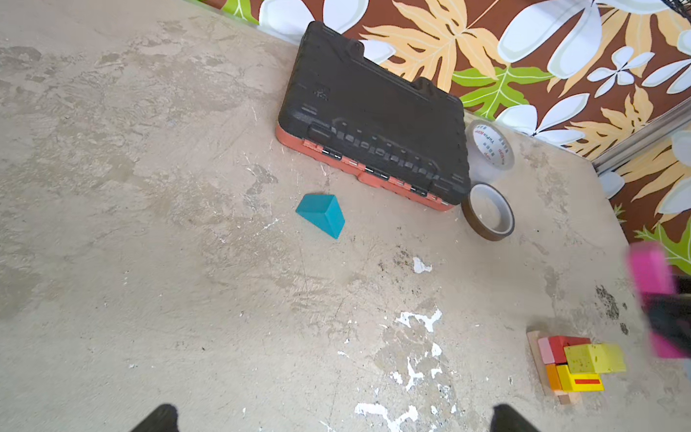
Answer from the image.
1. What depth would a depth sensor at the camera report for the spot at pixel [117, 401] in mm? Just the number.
235
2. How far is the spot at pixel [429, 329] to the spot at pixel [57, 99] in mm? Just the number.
455
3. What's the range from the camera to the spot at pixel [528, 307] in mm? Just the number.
478
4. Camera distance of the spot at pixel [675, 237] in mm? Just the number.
696
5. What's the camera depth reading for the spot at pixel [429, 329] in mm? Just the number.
387
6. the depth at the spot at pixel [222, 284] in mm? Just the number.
309
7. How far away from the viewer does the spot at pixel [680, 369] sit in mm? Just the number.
572
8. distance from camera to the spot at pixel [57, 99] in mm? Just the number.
324
